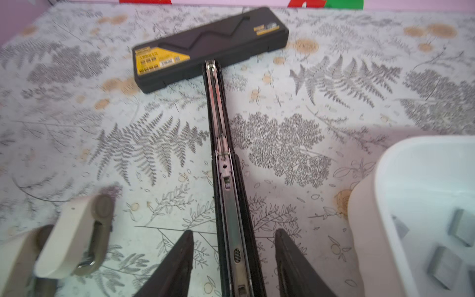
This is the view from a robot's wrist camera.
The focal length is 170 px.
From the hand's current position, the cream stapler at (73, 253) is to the left.
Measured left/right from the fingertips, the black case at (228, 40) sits 0.6 cm left.
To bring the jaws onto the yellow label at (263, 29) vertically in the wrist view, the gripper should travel 12.2 cm up.
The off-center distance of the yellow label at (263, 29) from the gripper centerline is 5.0 cm right.
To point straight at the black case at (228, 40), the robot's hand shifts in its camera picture up.
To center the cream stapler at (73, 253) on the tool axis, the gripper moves 13.1 cm left and 4.9 cm down.
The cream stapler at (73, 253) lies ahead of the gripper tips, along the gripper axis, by 2.4 cm.
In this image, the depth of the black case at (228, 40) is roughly 26.2 cm.
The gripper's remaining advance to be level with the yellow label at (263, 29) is 25.5 cm.
